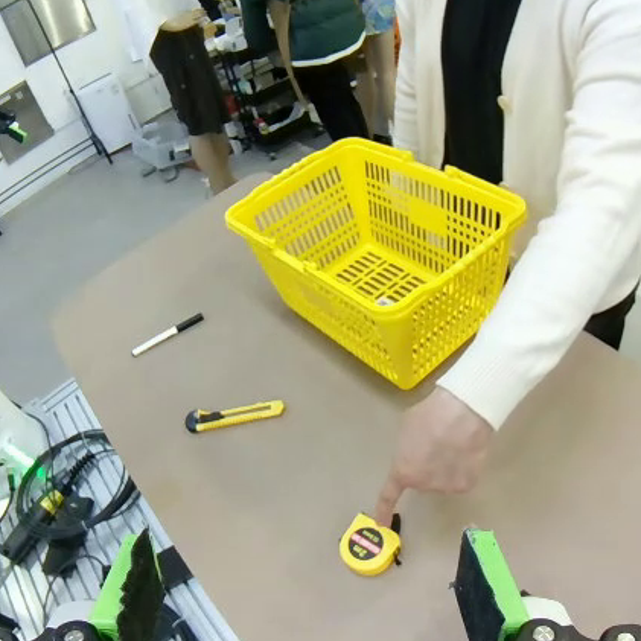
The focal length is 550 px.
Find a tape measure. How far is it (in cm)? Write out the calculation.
Position in the image: (370, 544)
Endpoints: (340, 544), (399, 544)
Span in the image = 399 - 340 = 59 px
Real span ≈ 6.5 cm
Depth = focal length · real span / span in the image = 550 · 6.5 / 59 = 60.6 cm
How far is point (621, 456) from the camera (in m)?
0.573
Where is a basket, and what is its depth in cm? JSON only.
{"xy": [384, 247], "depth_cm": 89.9}
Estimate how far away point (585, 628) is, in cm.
46.9
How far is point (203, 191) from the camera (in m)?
3.072
